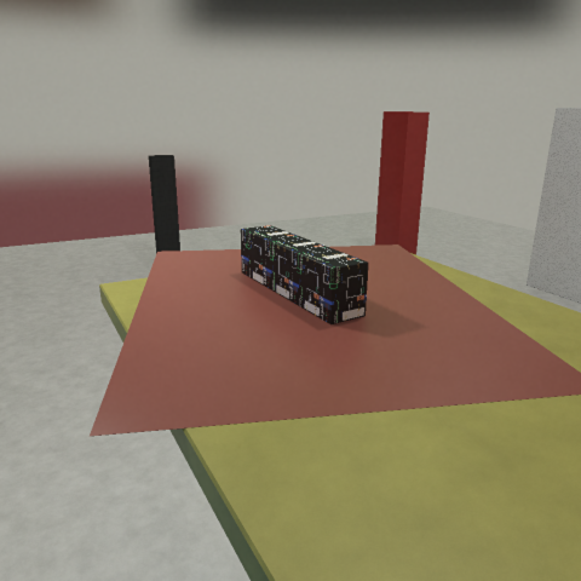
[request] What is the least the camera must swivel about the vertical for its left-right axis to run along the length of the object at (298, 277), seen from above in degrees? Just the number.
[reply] 59
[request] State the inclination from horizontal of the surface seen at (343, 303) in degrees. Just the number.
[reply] 90
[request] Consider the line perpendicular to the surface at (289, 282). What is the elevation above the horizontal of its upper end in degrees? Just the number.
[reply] 0
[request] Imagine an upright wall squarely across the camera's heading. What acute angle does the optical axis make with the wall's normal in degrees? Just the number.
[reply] 19
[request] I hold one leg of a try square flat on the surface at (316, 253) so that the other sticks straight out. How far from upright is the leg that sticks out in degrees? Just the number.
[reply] 1
